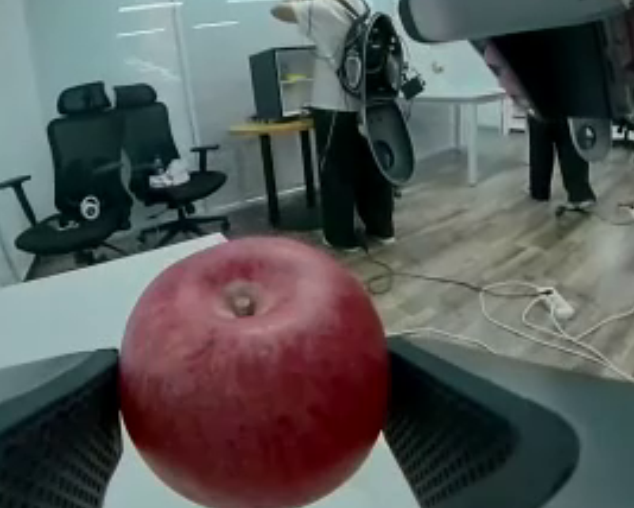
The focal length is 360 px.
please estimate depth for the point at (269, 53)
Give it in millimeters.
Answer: Depth: 1965 mm.
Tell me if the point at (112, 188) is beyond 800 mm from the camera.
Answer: Yes.
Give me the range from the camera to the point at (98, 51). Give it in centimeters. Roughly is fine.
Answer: About 186 cm.
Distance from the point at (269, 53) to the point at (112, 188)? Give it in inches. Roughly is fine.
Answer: Best guess: 49 in.
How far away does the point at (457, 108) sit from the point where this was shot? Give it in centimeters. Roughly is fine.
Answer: Estimated at 375 cm.
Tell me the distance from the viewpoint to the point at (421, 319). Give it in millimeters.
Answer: Looks like 1534 mm.
